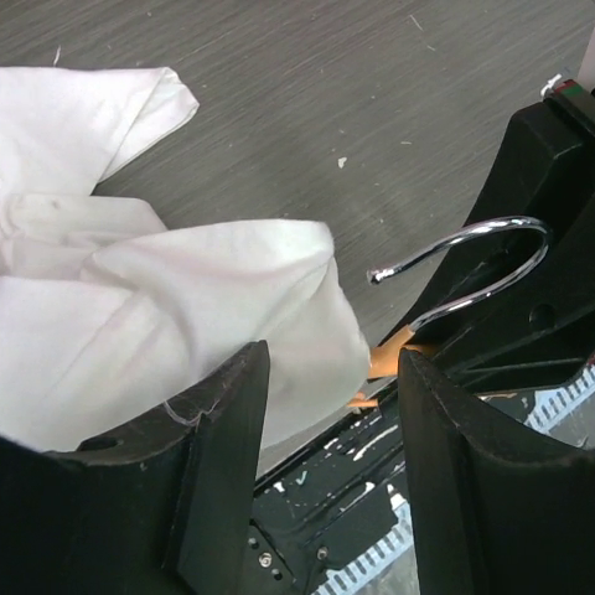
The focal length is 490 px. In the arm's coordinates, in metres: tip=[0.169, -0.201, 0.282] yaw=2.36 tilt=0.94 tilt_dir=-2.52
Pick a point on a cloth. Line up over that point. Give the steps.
Cloth: pixel (86, 312)
Going straight down, the gripper lands at: (320, 350)
Gap right in the picture ≈ -0.076 m
Gap up in the picture ≈ 0.012 m
Picture right, in the arm's axes = (cos(yaw), sin(yaw)) = (cos(2.36), sin(2.36)) = (-0.710, 0.704)
Picture up, in the arm's axes = (-sin(yaw), cos(yaw)) = (-0.704, -0.710)
Move = gap right × picture right + gap up × picture up = -0.076 × (-0.710, 0.704) + 0.012 × (-0.704, -0.710) = (0.046, -0.062) m
New position = tip + move = (0.169, -0.201) + (0.046, -0.062) = (0.215, -0.263) m
Length of the move = √(0.046² + (-0.062)²) = 0.077 m
Lined up to begin with (within 0.02 m)? 0.077 ≥ 0.02, so no
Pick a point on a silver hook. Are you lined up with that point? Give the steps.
Silver hook: pixel (505, 223)
Going straight down, the gripper lands at: (320, 350)
Gap right in the picture ≈ 0.053 m
Gap up in the picture ≈ 0.042 m
Picture right, in the arm's axes = (cos(yaw), sin(yaw)) = (cos(2.36), sin(2.36)) = (-0.710, 0.704)
Picture up, in the arm's axes = (-sin(yaw), cos(yaw)) = (-0.704, -0.710)
Move = gap right × picture right + gap up × picture up = 0.053 × (-0.710, 0.704) + 0.042 × (-0.704, -0.710) = (-0.067, 0.007) m
New position = tip + move = (0.169, -0.201) + (-0.067, 0.007) = (0.102, -0.194) m
Length of the move = √((-0.067)² + 0.007²) = 0.067 m
Lined up (within 0.02 m)? 0.067 ≥ 0.02, so no
